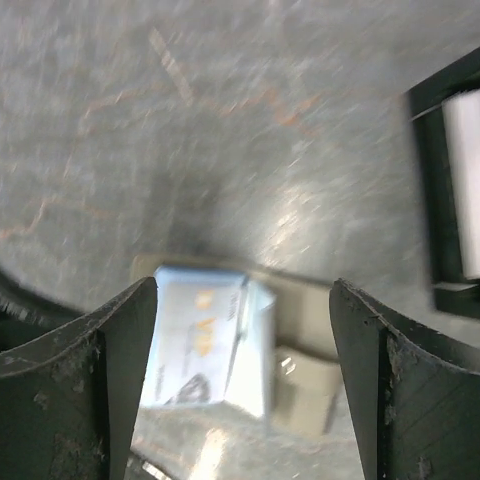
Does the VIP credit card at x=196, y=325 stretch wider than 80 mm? Nope
